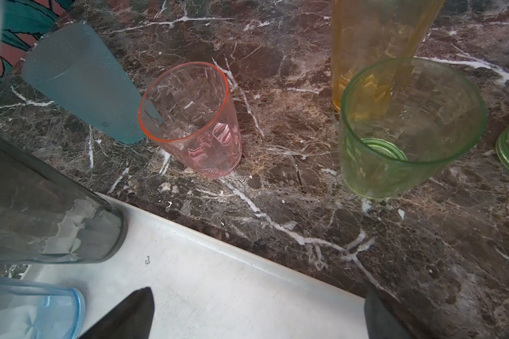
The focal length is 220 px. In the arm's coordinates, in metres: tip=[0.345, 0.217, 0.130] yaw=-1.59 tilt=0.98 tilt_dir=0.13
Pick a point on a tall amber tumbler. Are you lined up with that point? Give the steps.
Tall amber tumbler: at (385, 7)
Going straight down, the gripper lands at: (282, 302)
Error right in the picture ≈ 0.091 m
Error up in the picture ≈ 0.161 m
Picture right, in the arm's axes = (cos(yaw), sin(yaw)) = (cos(-1.59), sin(-1.59)) = (-0.019, -1.000)
Picture up, in the arm's axes = (-sin(yaw), cos(yaw)) = (1.000, -0.019)
Move = error right × picture right + error up × picture up = 0.091 × (-0.019, -1.000) + 0.161 × (1.000, -0.019) = (0.159, -0.094) m
Target = tip + move = (0.345, 0.217) + (0.159, -0.094) = (0.504, 0.123) m
Distance to move = √(0.159² + (-0.094)²) = 0.185 m
Lined up (within 0.02 m)? 0.185 ≥ 0.02, so no
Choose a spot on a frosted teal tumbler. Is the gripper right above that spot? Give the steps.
Frosted teal tumbler: at (71, 68)
Going straight down, the gripper lands at: (282, 302)
Error right in the picture ≈ -0.170 m
Error up in the picture ≈ 0.178 m
Picture right, in the arm's axes = (cos(yaw), sin(yaw)) = (cos(-1.59), sin(-1.59)) = (-0.019, -1.000)
Picture up, in the arm's axes = (-sin(yaw), cos(yaw)) = (1.000, -0.019)
Move = error right × picture right + error up × picture up = -0.170 × (-0.019, -1.000) + 0.178 × (1.000, -0.019) = (0.181, 0.167) m
Target = tip + move = (0.345, 0.217) + (0.181, 0.167) = (0.526, 0.384) m
Distance to move = √(0.181² + 0.167²) = 0.246 m
Lined up (within 0.02 m)? 0.246 ≥ 0.02, so no
